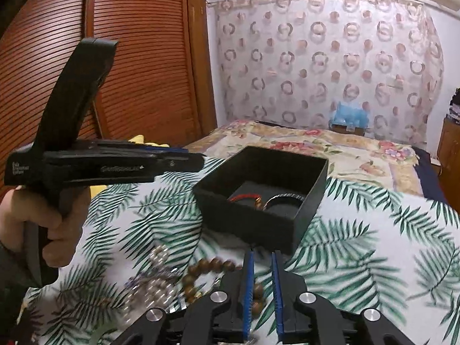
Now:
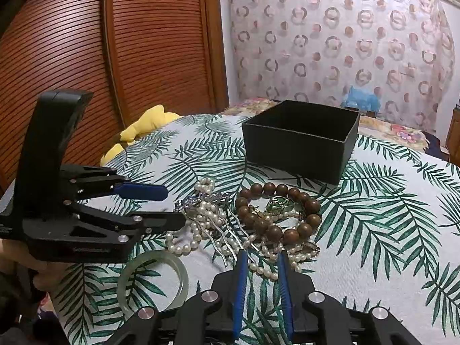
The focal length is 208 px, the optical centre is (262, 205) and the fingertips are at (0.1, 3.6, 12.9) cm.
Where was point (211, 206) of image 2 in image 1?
[161, 283]
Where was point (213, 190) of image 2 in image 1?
[166, 260]
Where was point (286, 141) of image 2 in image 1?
[233, 212]
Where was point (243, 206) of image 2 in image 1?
[189, 286]
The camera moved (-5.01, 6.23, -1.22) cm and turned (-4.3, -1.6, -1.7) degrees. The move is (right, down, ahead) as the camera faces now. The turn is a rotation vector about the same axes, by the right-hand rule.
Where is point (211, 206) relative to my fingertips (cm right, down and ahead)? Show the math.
Same point in image 1: (161, 283)
Lens distortion: too large to triangulate
Depth ~ 20.4 cm
Right of the camera = (x - centre x) * depth / focal length = (211 - 262) * 20.4 / 208 = -5.0 cm
Down from the camera = (y - centre y) * depth / focal length = (206 - 205) * 20.4 / 208 = 0.1 cm
From the fingertips = (right, down, depth) - fingertips = (-5.0, 0.1, 20.4) - (0.1, 3.6, 12.9) = (-5.1, -3.5, 7.5) cm
If I closed now, would that point be between the fingertips? no
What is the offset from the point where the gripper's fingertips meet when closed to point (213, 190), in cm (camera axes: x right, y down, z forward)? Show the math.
Same point in image 1: (166, 260)
Lens distortion: too large to triangulate
Depth ~ 24.1 cm
Right of the camera = (x - centre x) * depth / focal length = (213 - 262) * 24.1 / 208 = -5.7 cm
Down from the camera = (y - centre y) * depth / focal length = (190 - 205) * 24.1 / 208 = -1.7 cm
From the fingertips = (right, down, depth) - fingertips = (-5.7, -1.7, 24.1) - (0.1, 3.6, 12.9) = (-5.8, -5.3, 11.2) cm
If I closed now, would that point be between the fingertips? no
